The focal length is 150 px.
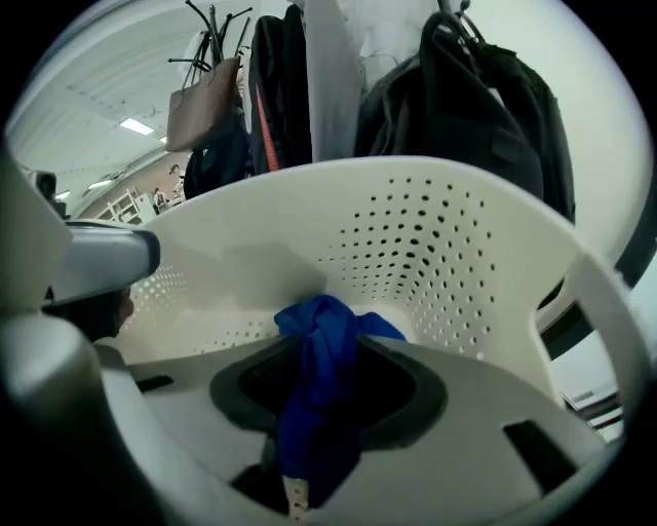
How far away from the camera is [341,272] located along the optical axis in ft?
0.418

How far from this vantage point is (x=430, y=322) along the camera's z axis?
106 millimetres

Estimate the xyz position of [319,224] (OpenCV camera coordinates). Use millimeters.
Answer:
(-5, -24, 100)

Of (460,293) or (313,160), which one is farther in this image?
(313,160)

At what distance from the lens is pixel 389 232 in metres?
0.102

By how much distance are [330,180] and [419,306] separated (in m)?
0.123

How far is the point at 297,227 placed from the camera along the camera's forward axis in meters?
0.102

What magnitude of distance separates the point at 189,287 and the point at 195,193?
50.2cm

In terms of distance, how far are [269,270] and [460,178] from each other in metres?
0.147

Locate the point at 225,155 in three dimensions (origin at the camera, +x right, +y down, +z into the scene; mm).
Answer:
(-339, -349, 401)

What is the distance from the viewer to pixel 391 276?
12.9cm

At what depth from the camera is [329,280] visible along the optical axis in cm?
13.3

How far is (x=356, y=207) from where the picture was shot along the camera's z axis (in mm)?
92

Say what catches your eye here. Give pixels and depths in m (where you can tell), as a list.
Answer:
- basket (453,248): 0.079 m
- blue towel (316,407)

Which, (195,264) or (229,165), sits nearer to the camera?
(195,264)

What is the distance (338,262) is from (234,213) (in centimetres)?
8.4

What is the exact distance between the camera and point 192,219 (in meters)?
0.096

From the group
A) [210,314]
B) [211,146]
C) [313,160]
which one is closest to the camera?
[210,314]
